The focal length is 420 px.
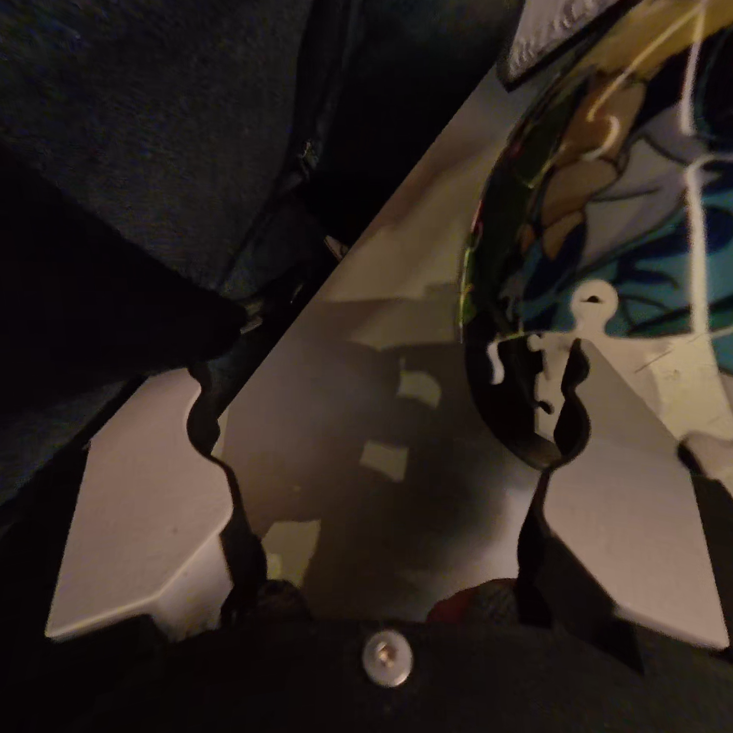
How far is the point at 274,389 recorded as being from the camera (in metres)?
0.14

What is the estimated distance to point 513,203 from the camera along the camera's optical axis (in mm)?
70

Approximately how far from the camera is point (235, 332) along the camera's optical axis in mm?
132

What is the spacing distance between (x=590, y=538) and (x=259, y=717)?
5.3cm

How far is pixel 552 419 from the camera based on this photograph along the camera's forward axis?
0.443ft

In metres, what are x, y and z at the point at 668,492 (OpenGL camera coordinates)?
(0.055, -0.023, -0.073)

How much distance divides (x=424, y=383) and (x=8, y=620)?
0.11 m

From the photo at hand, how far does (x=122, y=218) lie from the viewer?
9.3cm

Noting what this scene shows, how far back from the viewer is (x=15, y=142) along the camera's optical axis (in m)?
0.07

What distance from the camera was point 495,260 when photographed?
72 mm

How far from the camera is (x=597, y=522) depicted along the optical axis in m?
0.07

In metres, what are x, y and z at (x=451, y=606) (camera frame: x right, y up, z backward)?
(0.028, -0.075, -0.129)

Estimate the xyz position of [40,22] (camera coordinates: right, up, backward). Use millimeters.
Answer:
(-39, 42, -53)

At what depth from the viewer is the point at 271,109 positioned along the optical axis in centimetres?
13.0

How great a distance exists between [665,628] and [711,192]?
0.06 meters

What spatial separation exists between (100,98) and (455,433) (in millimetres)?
123
